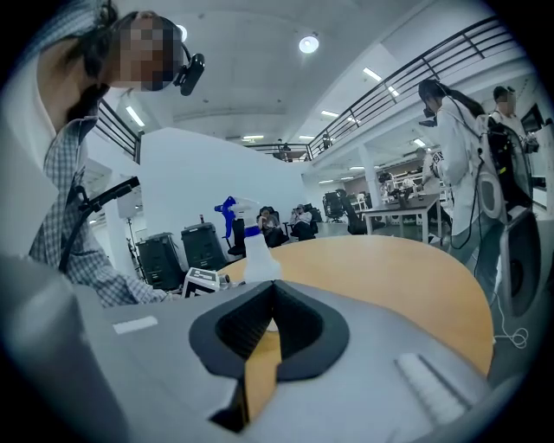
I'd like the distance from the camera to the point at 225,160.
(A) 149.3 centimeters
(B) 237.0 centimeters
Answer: (B)
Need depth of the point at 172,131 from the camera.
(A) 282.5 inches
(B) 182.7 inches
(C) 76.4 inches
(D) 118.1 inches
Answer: (C)
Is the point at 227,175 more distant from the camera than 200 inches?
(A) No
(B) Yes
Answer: (A)
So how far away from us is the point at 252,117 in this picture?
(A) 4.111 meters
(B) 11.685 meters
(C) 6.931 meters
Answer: (A)
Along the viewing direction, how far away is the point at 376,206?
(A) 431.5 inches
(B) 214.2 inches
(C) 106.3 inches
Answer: (C)
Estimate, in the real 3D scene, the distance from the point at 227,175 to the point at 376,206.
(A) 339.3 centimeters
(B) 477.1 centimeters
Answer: (A)
